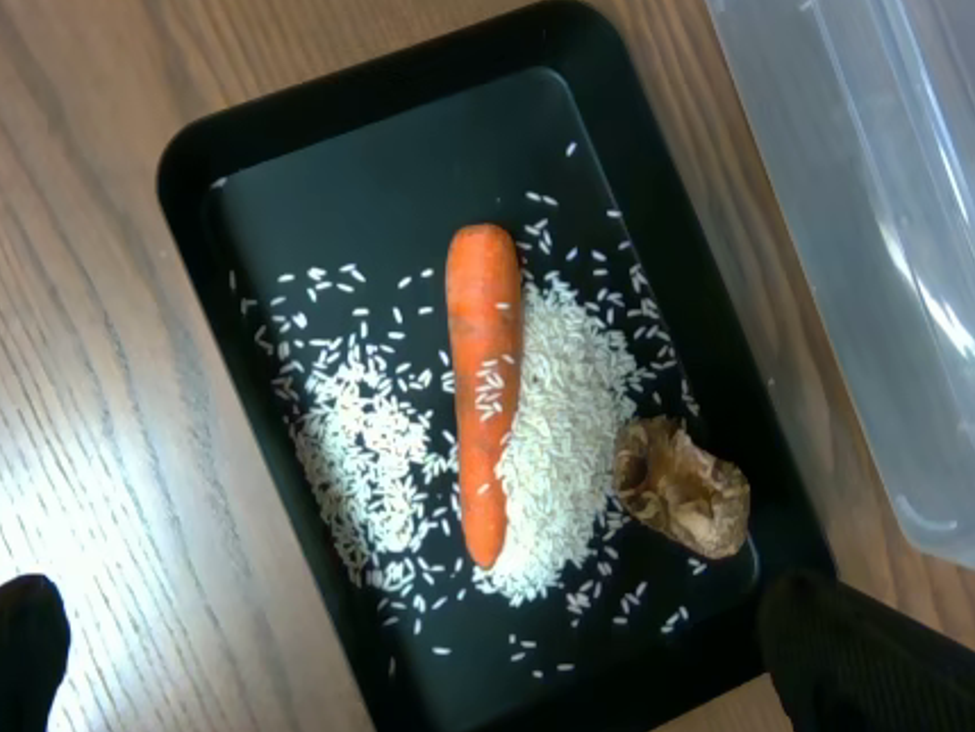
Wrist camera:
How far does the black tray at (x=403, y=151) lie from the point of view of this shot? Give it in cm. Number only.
30.9
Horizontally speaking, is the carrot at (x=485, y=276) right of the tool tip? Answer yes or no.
Yes
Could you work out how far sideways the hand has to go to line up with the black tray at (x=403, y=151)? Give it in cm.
left by 0.6
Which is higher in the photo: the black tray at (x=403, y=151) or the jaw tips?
The black tray at (x=403, y=151)
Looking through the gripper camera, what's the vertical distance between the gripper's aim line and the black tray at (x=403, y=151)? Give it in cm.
up by 1.0
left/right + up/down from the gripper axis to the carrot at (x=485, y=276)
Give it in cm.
right by 2.7, down by 2.9
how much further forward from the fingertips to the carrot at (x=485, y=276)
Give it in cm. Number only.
19.9
